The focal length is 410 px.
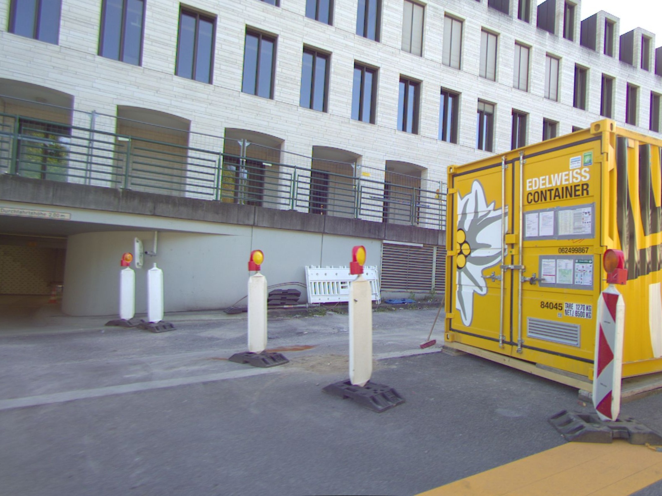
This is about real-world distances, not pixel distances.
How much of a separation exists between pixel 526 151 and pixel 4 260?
27.0 metres

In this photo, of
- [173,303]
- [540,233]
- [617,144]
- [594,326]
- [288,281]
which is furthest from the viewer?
[288,281]

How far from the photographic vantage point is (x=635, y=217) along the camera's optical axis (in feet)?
14.2

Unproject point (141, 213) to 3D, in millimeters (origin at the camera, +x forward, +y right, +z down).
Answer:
(9564, -4310, -758)

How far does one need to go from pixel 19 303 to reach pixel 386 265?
11.5 metres

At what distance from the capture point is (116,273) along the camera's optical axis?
10291mm

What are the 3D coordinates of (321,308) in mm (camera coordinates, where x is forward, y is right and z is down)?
(10630, -243, 1515)

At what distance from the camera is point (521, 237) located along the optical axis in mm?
4991

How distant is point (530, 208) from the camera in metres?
4.91

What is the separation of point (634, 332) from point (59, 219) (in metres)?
10.4

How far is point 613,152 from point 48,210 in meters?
10.0

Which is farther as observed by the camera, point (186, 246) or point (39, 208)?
point (186, 246)

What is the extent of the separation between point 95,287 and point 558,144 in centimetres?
1055

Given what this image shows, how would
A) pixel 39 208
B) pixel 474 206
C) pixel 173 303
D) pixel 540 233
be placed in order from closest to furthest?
1. pixel 540 233
2. pixel 474 206
3. pixel 39 208
4. pixel 173 303

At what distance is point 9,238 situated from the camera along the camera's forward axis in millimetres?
19228

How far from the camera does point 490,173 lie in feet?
17.9

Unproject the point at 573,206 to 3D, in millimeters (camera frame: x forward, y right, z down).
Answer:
(4353, 2668, -443)

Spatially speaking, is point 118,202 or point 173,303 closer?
point 118,202

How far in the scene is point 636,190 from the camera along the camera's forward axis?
4.31 metres

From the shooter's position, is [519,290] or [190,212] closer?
[519,290]

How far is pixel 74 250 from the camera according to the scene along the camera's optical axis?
437 inches

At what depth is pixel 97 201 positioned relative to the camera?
29.9 feet

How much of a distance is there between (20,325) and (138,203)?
11.1ft
